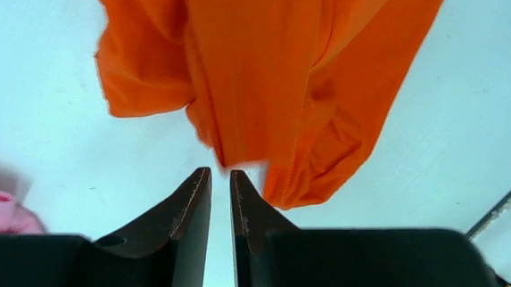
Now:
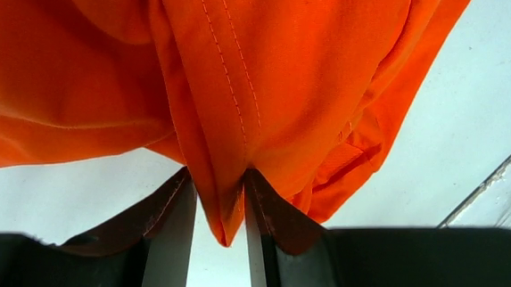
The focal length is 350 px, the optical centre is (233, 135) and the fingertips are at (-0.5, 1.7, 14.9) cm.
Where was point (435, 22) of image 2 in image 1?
[394, 54]
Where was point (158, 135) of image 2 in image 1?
[190, 99]
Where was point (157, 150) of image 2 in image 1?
[191, 119]
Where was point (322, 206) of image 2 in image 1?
[319, 190]
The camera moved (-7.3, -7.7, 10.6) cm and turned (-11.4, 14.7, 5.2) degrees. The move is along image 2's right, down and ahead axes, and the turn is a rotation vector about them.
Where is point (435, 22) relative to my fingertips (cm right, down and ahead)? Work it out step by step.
In image 1: (394, 54)
Lens distortion: small
Corrected for the turn = (394, 54) rotated by (11.4, -14.7, -5.2) degrees = (291, -25)
Disparity in x = 291 - 435 = -144 px
Pixels from centre = 291 - 233 = 58 px
Depth = (focal length × move right - pixels from centre × move ahead) / disparity = (350 × (-7.3) - 58 × 10.6) / (-144) = (-2555 - 614.8) / (-144) = -3169.8 / (-144) = 22.0 cm
Right of the camera ≈ 12.8 cm
Down from the camera ≈ -7.2 cm
Offset = (right, down, depth) - fingertips = (12.8, -7.2, 22.0) - (-0.5, 1.7, 14.9) = (13.3, -8.9, 7.1) cm
Between the fingers? no
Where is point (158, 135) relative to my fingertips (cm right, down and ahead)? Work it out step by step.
In image 1: (190, 99)
Lens distortion: small
Corrected for the turn = (190, 99) rotated by (11.4, -14.7, -5.2) degrees = (82, 30)
Disparity in y = 30 - 135 = -105 px
Pixels from centre = 30 - 135 = -105 px
Depth = (focal length × move down - pixels from centre × move ahead) / disparity = (350 × (-7.7) - (-105) × 10.6) / (-105) = (-2695 - (-1113)) / (-105) = -1582 / (-105) = 15.1 cm
Right of the camera = (x - centre x) × depth / focal length = (158 - 233) × 15.1 / 350 = -3.2 cm
Down from the camera = (y - centre y) × depth / focal length = (135 - 135) × 15.1 / 350 = 0.0 cm
Offset = (right, down, depth) - fingertips = (-3.2, 0.0, 15.1) - (-0.5, 1.7, 14.9) = (-2.7, -1.7, 0.2) cm
Between the fingers? maybe
